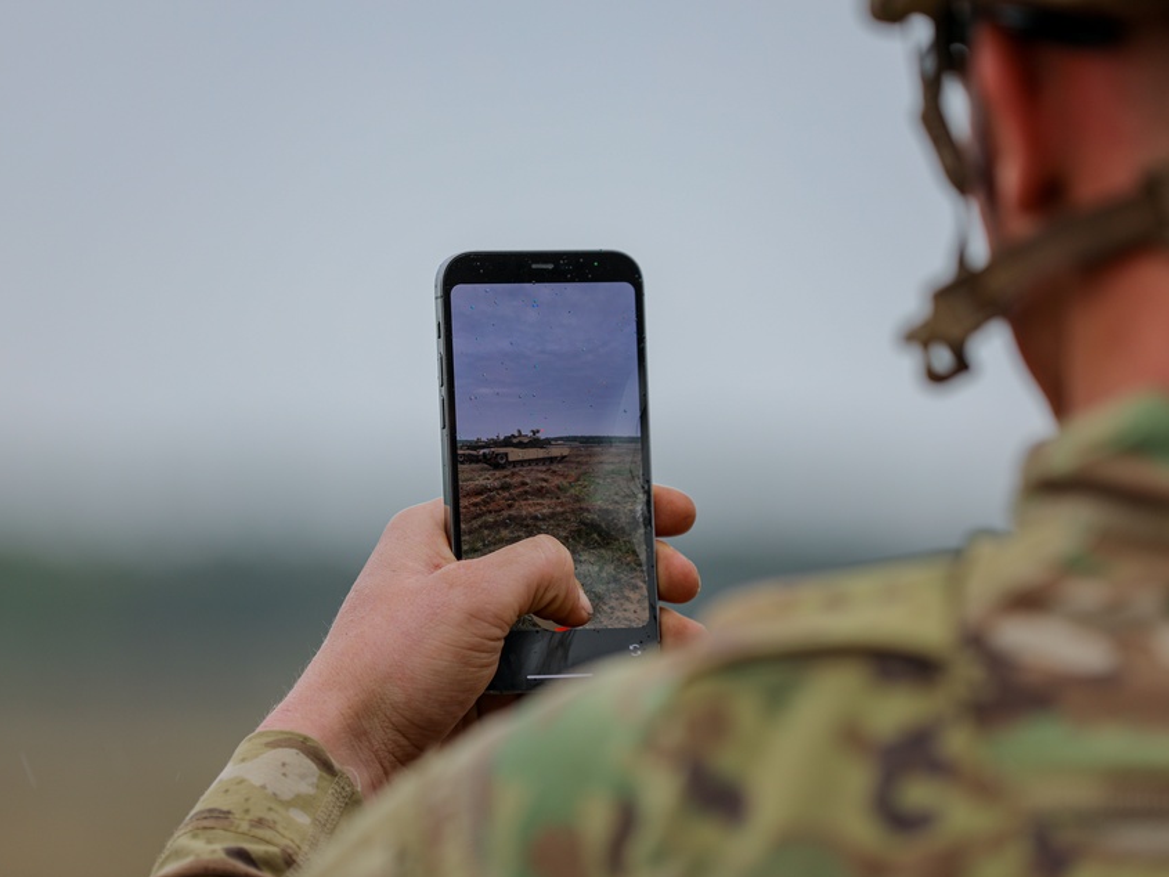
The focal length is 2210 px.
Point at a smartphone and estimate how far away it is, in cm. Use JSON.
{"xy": [549, 441], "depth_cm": 75.7}
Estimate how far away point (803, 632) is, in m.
0.45
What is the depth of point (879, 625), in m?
0.45
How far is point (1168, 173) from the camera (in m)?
0.45
